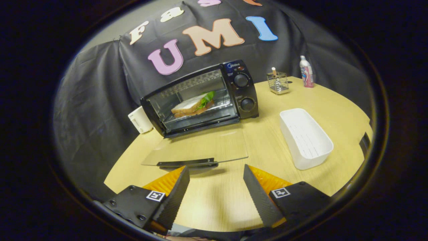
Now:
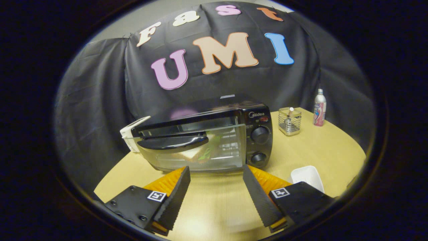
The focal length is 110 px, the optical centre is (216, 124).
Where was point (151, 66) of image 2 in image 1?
[148, 58]
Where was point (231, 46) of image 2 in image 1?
[217, 30]
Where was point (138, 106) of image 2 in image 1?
[141, 94]
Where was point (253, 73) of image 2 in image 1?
[241, 50]
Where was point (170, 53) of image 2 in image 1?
[163, 44]
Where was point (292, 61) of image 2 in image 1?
[276, 37]
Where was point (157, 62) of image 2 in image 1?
[153, 53]
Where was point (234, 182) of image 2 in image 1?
[232, 131]
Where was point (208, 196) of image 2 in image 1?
[210, 145]
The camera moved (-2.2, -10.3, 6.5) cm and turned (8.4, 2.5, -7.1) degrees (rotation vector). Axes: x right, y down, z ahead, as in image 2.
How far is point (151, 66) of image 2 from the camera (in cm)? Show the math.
In image 1: (148, 58)
Lens distortion: too large to triangulate
Depth ≈ 64.7 cm
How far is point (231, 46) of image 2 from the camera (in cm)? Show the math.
In image 1: (217, 30)
Lens distortion: too large to triangulate
Depth ≈ 52.0 cm
